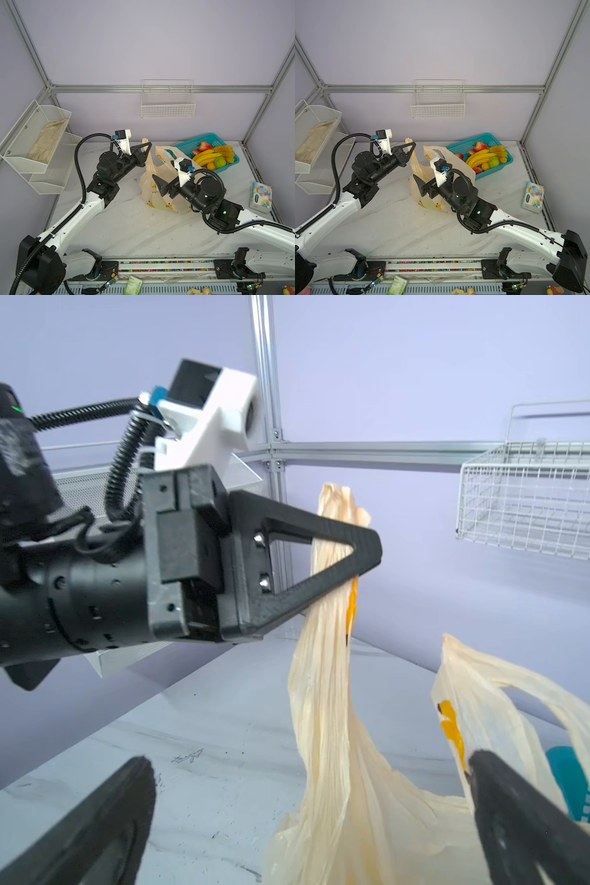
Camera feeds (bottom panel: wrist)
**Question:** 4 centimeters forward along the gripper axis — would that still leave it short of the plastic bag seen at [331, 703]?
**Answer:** Yes

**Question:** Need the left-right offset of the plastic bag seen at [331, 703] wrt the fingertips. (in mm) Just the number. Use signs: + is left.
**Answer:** -13

